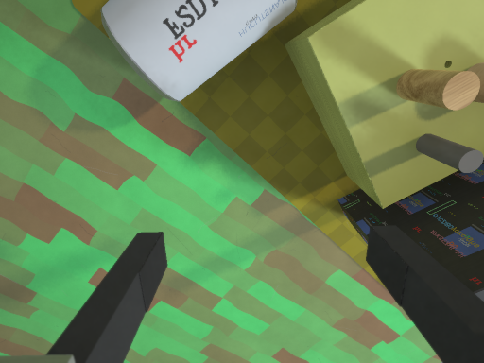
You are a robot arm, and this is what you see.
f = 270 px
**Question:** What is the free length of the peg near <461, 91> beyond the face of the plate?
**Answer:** 4.2 centimetres

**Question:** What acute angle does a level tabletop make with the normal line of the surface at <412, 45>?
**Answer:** 90°

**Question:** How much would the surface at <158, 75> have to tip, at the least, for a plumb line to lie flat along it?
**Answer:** 63°

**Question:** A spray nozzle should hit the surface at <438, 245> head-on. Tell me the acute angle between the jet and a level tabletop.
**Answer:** 0°

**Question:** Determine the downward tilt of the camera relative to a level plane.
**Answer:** 66°

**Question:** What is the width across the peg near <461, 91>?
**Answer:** 1.9 centimetres

